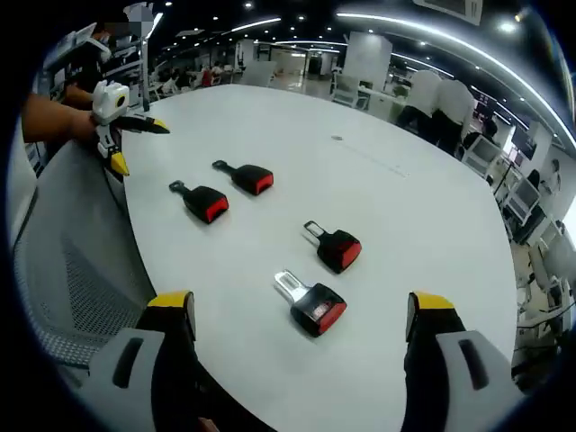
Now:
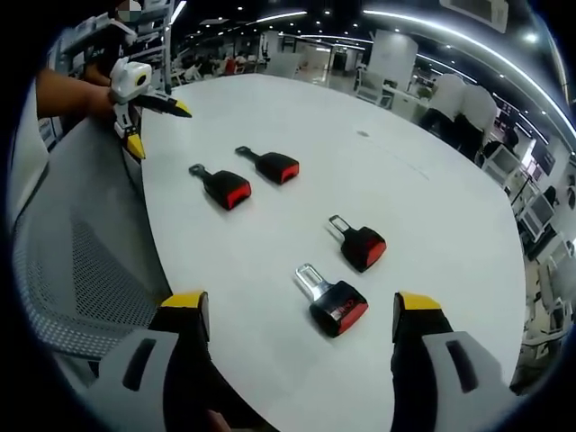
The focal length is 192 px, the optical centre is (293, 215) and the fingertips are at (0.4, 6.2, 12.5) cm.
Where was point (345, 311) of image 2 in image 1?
[323, 312]
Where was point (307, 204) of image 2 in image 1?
[282, 212]
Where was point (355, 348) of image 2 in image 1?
[337, 348]
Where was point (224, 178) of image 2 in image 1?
[202, 194]
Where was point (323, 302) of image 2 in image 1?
[302, 304]
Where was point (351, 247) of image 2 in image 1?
[326, 251]
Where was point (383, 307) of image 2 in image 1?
[364, 306]
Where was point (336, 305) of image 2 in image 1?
[314, 307]
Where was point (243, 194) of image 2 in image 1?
[221, 208]
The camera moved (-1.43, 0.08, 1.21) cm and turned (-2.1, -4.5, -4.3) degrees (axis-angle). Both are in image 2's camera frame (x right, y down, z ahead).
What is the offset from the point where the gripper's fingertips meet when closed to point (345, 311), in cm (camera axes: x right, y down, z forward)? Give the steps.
Match in image 1: (323, 312)
Lens distortion: too large to triangulate
Depth by eye ≈ 17.8 cm
Right of the camera ≈ 5.4 cm
Down from the camera ≈ 10.1 cm
From the fingertips = (right, down, depth) - fingertips = (5.4, 10.1, 17.8) - (0.4, 6.2, 12.5) = (5.0, 3.9, 5.3) cm
Between the fingers? no
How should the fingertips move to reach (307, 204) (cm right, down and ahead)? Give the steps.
Match in image 1: (282, 212)
Lens distortion: small
Corrected for the turn = (282, 212) rotated by (2.1, 4.5, 4.3) degrees = (298, 205)
Disparity in x = 298 - 307 = -9 px, too small to triangulate
Depth by eye ≈ 32.4 cm
Right of the camera = (x - centre x) * depth / focal length = (307 - 293) * 32.4 / 192 = 2.4 cm
Down from the camera = (y - centre y) * depth / focal length = (204 - 215) * 32.4 / 192 = -1.9 cm
From the fingertips = (right, down, depth) - fingertips = (2.4, -1.9, 32.4) - (0.4, 6.2, 12.5) = (2.0, -8.1, 19.9) cm
Between the fingers? no
